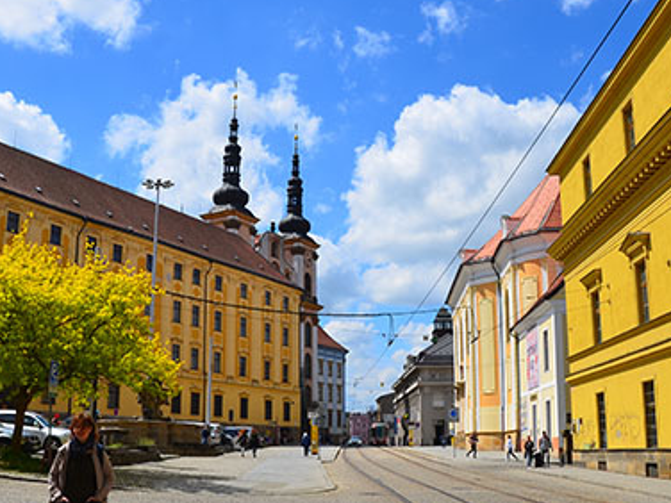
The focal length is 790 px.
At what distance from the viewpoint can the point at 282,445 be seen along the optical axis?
78.2 metres

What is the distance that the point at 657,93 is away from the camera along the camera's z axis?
25.1 m

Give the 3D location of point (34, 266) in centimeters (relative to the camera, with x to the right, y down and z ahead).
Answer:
(-894, 46, 2321)

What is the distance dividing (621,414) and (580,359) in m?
5.41

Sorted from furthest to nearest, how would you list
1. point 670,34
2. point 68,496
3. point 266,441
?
point 266,441
point 670,34
point 68,496

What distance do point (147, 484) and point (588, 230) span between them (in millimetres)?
19775

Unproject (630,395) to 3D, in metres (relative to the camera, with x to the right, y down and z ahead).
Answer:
(10.20, 4.98, 27.06)

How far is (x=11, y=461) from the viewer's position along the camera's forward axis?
21397mm

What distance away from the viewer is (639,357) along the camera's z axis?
85.8ft

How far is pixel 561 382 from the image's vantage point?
1526 inches

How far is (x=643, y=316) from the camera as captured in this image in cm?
2678

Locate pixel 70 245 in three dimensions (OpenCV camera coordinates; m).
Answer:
(-18.47, -0.41, 54.50)

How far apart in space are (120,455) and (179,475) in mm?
4055

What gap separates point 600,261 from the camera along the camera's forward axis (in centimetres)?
3044

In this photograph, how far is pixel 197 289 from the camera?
6767cm

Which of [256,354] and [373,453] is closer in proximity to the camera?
[373,453]

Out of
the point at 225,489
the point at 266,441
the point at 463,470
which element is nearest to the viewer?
the point at 225,489

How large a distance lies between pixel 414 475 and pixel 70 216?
36.1 m

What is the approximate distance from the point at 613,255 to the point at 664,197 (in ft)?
16.4

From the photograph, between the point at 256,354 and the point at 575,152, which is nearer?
the point at 575,152

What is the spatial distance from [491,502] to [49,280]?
545 inches

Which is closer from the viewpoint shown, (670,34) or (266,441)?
(670,34)

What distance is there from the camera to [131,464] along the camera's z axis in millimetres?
29090
